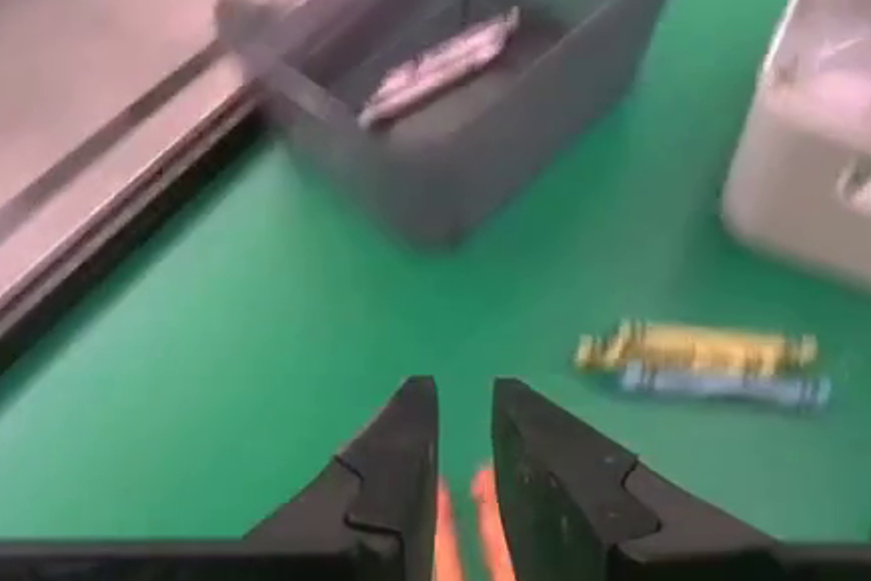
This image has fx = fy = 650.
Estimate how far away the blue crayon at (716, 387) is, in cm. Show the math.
Real size ~ 8.1 cm
Endpoints: (619, 380), (827, 395)
Apparent size = sqrt((827 - 619)**2 + (395 - 380)**2) = 209 px
Depth = focal length * real size / apparent size = 650 * 8.1 / 209 = 25.2 cm
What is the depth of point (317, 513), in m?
0.06
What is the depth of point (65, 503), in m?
0.26
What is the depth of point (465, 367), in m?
0.28
